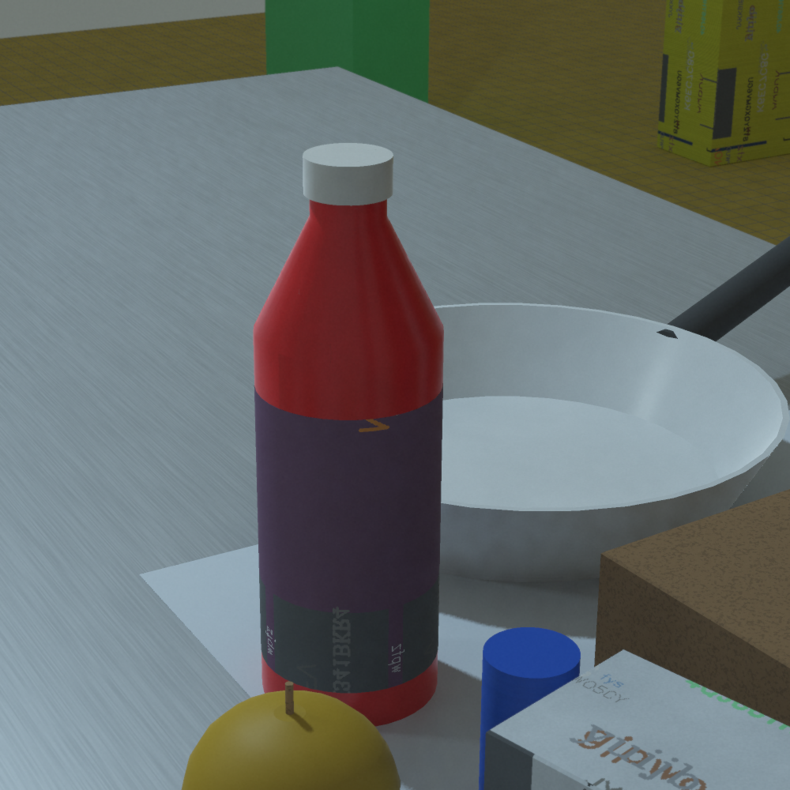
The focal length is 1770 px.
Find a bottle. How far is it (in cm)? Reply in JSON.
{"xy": [349, 451], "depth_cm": 59.1}
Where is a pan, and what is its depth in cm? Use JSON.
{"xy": [597, 426], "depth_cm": 87.1}
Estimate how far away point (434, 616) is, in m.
0.641
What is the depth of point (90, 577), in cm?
73.6
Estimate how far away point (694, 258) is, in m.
1.126
